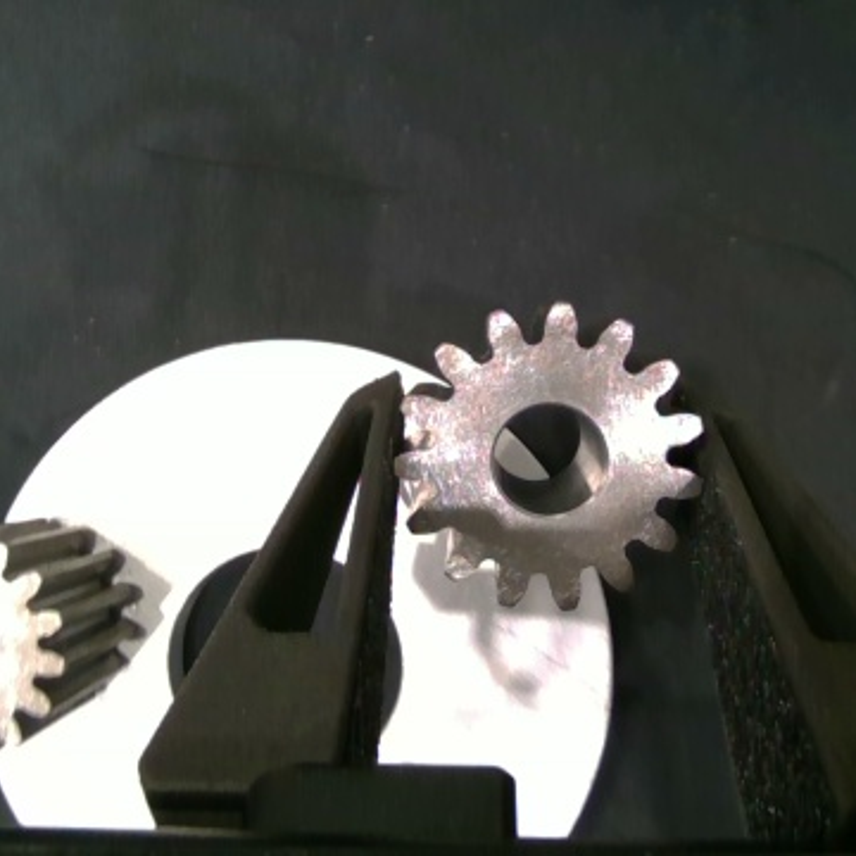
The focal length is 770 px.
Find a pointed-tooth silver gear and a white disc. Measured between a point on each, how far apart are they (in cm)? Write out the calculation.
Pointed-tooth silver gear: pixel (557, 538), depth: about 10.5 cm
White disc: pixel (172, 471), depth: about 16.3 cm
Offset in the image plane: about 7.5 cm
Depth offset = 16.3 - 10.5 = 5.8 cm
Distance = sqrt(offset in the image plane^2 + depth offset^2) = sqrt(7.5^2 + 5.8^2) = 9.5 cm
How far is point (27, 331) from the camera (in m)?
0.175
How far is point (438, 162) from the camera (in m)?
0.171
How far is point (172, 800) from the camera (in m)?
0.065
